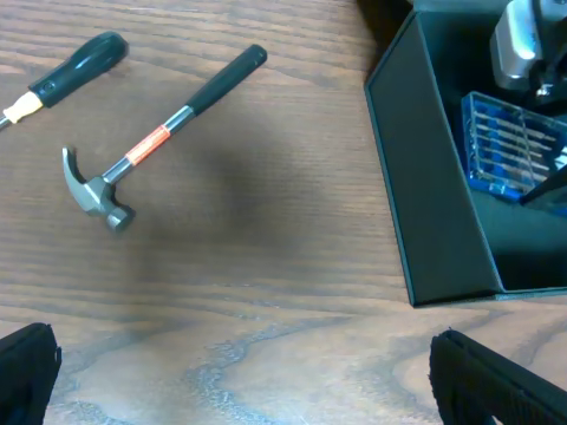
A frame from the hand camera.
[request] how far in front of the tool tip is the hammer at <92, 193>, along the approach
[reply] About 6.2 in.
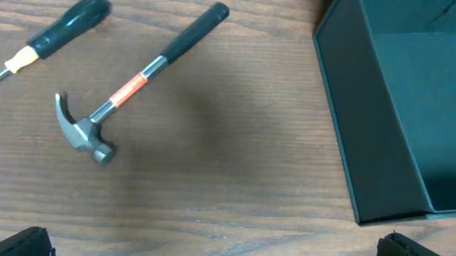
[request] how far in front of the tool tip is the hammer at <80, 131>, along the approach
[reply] About 6.1 in.
